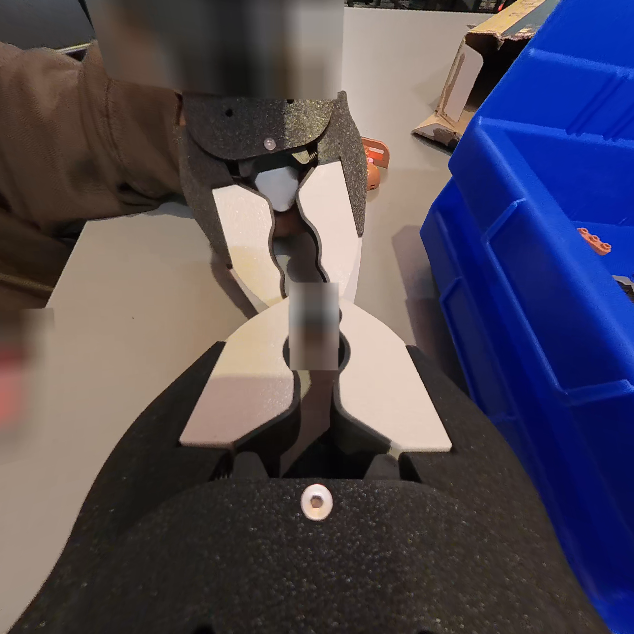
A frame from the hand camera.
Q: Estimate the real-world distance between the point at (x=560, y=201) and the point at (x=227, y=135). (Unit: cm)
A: 21
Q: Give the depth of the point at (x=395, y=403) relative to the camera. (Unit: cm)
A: 7
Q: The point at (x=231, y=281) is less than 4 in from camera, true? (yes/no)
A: no
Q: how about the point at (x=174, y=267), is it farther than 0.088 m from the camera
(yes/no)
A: yes
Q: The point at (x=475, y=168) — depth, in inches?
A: 5
